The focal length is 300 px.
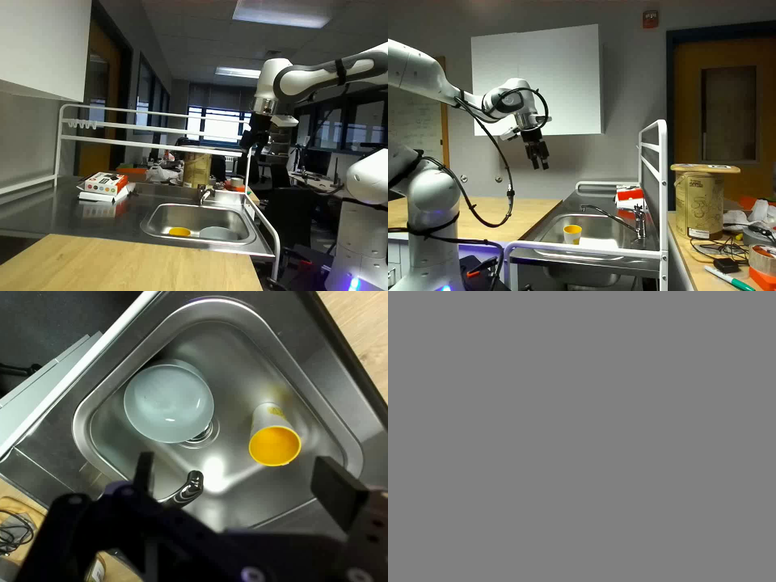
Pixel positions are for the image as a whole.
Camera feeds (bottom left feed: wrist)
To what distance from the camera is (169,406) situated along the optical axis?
639 mm

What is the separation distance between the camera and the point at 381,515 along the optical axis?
10.0 cm

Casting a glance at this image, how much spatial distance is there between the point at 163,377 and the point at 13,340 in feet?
3.682

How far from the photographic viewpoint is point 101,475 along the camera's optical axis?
566 millimetres

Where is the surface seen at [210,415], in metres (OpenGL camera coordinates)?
(0.034, 0.044, -0.606)

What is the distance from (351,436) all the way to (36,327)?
1.355 metres

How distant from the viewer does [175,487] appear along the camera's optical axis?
2.436 ft

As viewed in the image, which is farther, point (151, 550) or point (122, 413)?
point (122, 413)

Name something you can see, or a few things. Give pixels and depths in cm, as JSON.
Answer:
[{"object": "faucet", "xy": [190, 489], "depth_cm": 40.1}, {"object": "metal sink", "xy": [234, 364], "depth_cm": 58.5}, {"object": "cup", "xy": [275, 446], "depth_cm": 62.1}, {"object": "pale bowl", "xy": [167, 404], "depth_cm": 63.6}]

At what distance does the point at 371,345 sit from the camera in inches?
16.82

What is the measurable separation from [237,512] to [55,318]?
115.5 cm

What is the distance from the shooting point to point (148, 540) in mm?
95

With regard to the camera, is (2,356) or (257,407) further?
(2,356)

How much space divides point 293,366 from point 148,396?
302mm

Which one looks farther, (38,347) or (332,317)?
(38,347)

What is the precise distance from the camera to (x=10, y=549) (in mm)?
808

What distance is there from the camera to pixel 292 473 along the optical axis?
2.198 ft

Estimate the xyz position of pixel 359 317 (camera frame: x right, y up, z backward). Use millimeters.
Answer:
(218, 158, -411)
